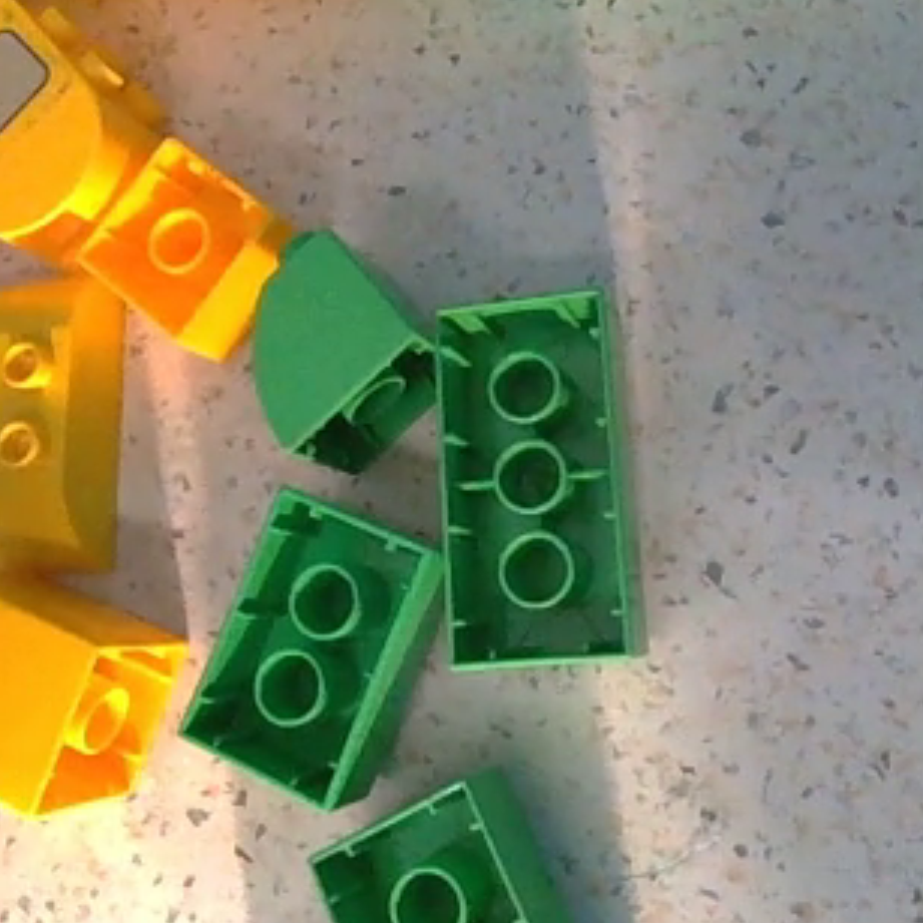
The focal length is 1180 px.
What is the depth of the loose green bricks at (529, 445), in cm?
20.6
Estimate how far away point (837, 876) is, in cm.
19.8
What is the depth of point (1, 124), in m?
0.237
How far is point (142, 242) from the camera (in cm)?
23.6
